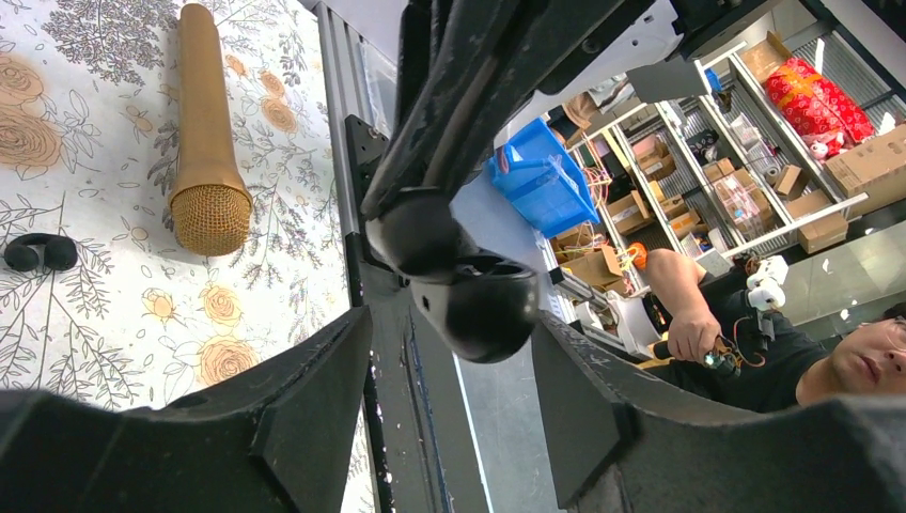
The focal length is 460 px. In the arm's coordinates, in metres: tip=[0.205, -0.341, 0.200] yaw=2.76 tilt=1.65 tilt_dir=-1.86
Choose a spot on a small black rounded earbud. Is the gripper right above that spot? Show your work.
Small black rounded earbud: at (61, 255)
Going straight down, the gripper lands at: (172, 471)
Offset right in the picture ≈ -0.098 m
Offset up in the picture ≈ 0.073 m
Picture right, in the arm's axes = (cos(yaw), sin(yaw)) = (cos(2.76), sin(2.76)) = (-0.928, 0.372)
Picture up, in the arm's axes = (-sin(yaw), cos(yaw)) = (-0.372, -0.928)
Move = offset right × picture right + offset up × picture up = -0.098 × (-0.928, 0.372) + 0.073 × (-0.372, -0.928) = (0.064, -0.104) m
New position = tip + move = (0.205, -0.341) + (0.064, -0.104) = (0.269, -0.445) m
Distance to move = √(0.064² + (-0.104)²) = 0.122 m
Lined up (within 0.02 m)? 0.122 ≥ 0.02, so no
